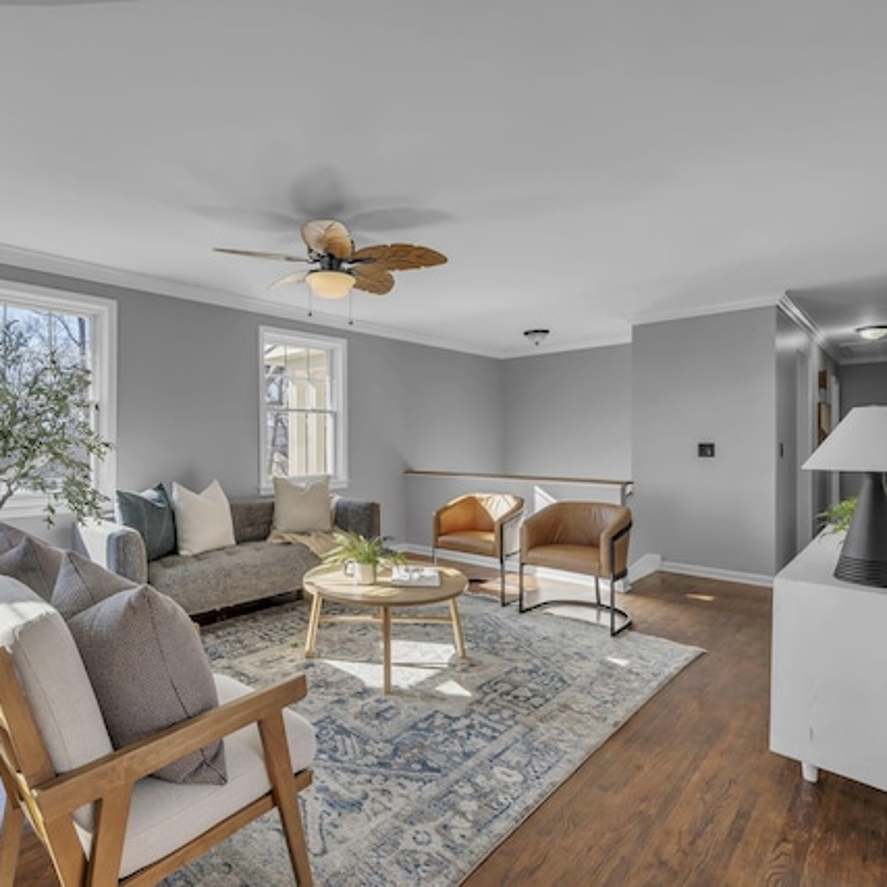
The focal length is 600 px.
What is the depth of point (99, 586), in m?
1.512
